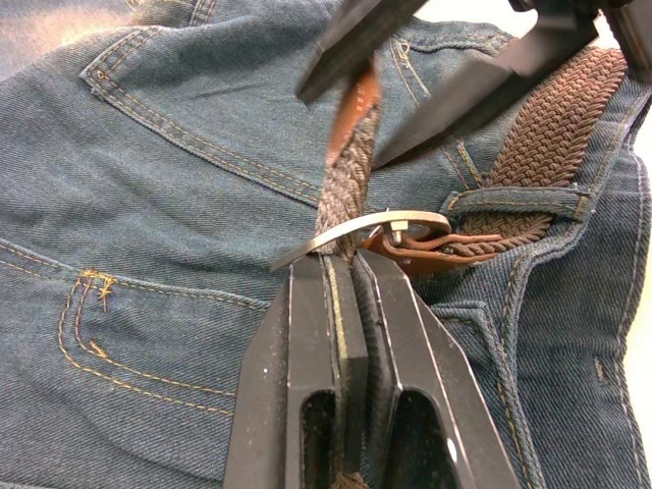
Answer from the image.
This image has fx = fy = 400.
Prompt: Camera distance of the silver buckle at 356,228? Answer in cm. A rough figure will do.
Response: It's about 9 cm away.

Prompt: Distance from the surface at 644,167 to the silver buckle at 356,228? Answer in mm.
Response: They're about 148 mm apart.

